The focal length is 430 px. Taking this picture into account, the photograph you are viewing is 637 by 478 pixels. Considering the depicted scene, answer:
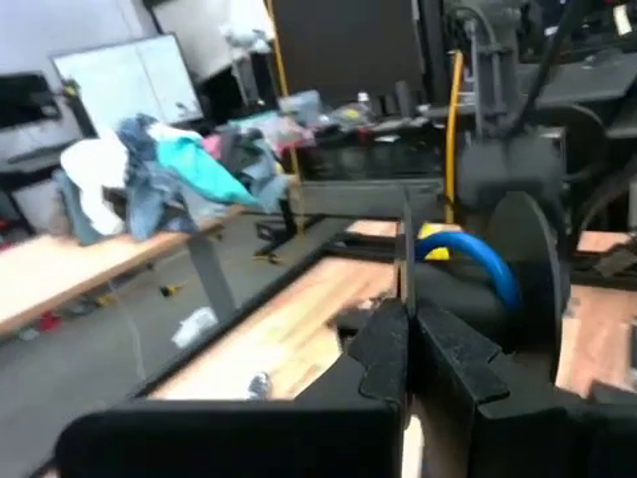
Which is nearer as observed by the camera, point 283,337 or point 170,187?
point 283,337

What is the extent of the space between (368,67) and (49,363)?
2668mm

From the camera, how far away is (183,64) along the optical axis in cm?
470.7

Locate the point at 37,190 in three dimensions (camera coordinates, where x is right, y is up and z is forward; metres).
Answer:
(-1.784, 0.310, 2.924)

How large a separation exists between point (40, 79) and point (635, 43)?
10.845 ft

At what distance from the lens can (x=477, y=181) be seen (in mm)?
256

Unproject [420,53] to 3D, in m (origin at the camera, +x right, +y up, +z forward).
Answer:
(0.688, 1.249, 2.841)

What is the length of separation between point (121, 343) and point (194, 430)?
2745 millimetres

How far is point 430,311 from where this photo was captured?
0.088 metres

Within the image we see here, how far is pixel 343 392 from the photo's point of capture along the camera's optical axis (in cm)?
5.9

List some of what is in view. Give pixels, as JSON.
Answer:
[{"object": "cords", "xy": [475, 250]}, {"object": "thin dark strand", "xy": [401, 259]}]

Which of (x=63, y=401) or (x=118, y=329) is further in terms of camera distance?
(x=118, y=329)

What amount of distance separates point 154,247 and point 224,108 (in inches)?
147.75

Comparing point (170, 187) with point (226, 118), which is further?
point (226, 118)

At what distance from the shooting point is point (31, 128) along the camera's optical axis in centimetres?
300.1

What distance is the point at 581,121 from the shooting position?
33.50 inches

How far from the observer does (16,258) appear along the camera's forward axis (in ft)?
5.070

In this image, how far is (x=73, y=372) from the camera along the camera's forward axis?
7.689 feet
